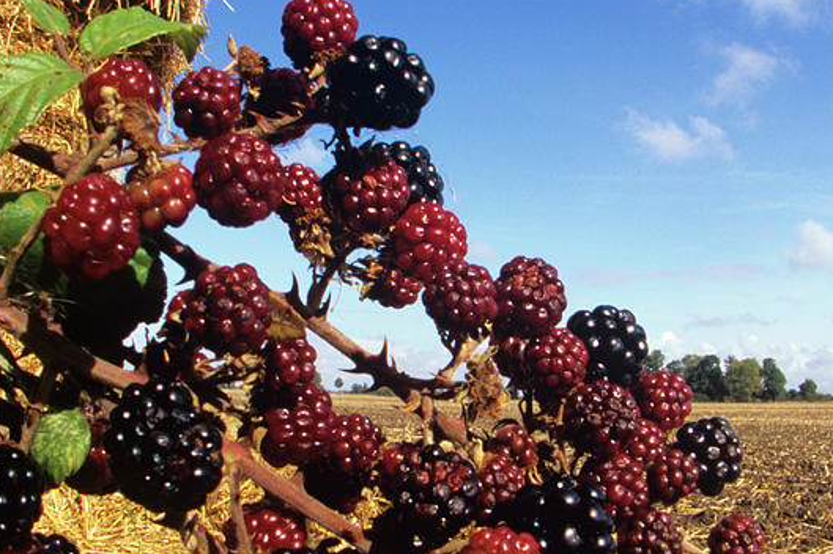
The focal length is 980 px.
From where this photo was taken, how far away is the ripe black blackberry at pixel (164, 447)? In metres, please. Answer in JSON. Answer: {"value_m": 0.155}
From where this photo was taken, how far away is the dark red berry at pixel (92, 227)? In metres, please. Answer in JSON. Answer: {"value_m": 0.152}
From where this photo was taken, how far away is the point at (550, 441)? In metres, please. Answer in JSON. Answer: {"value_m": 0.215}
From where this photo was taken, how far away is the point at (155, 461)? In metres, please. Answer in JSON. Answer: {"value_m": 0.154}
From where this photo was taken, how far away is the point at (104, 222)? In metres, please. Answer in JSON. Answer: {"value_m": 0.152}
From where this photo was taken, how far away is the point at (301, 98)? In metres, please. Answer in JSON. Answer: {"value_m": 0.194}
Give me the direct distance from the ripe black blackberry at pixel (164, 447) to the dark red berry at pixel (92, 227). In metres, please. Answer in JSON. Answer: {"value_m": 0.036}
